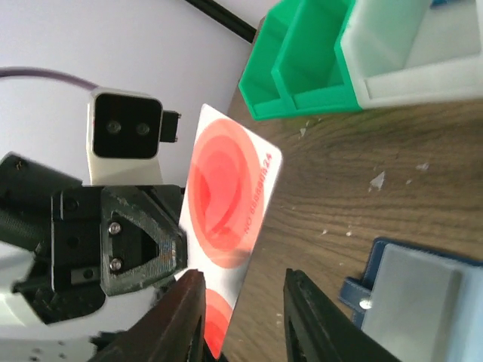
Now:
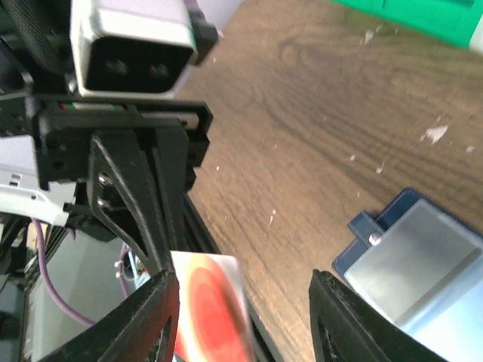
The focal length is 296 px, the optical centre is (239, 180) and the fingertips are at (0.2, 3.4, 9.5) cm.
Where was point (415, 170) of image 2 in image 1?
[376, 219]
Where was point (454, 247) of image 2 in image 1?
[435, 279]
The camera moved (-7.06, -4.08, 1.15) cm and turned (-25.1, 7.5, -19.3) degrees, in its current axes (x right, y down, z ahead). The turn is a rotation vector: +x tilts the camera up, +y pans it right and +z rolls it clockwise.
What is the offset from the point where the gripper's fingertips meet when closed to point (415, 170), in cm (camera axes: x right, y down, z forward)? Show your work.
Same point in image 1: (376, 219)
Lens distortion: small
Without the rotation = (376, 219) rotated by (25.1, -7.5, 19.3) degrees = (334, 126)
Shift in x = 334 − 415 = -81 px
Pixels from centre = 334 − 239 = 95 px
Depth = (focal length × move right − pixels from centre × move ahead) ÷ shift = (296 × (-7.06) − 95 × 1.15) ÷ (-81) = (-2089.76 − 109.25) ÷ (-81) = -2199.01 ÷ (-81) = 27.1 cm
Right of the camera ≈ 16.2 cm
Down from the camera ≈ -1.0 cm
From the fingertips = (right, down, depth) − fingertips = (16.2, -1.0, 27.1) − (0.2, 3.4, 9.5) = (16.0, -4.4, 17.6) cm
Between the fingers? no
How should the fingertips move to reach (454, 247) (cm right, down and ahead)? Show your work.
Same point in image 1: (435, 279)
Lens distortion: small
Without the rotation = (435, 279) rotated by (25.1, -7.5, 19.3) degrees = (354, 191)
Shift in x = 354 − 454 = -100 px
Pixels from centre = 354 − 239 = 115 px
Depth = (focal length × move right − pixels from centre × move ahead) ÷ shift = (296 × (-7.06) − 115 × 1.15) ÷ (-100) = (-2089.76 − 132.25) ÷ (-100) = -2222.01 ÷ (-100) = 22.2 cm
Right of the camera ≈ 16.4 cm
Down from the camera ≈ 5.1 cm
From the fingertips = (right, down, depth) − fingertips = (16.4, 5.1, 22.2) − (0.2, 3.4, 9.5) = (16.2, 1.7, 12.7) cm
Between the fingers? no
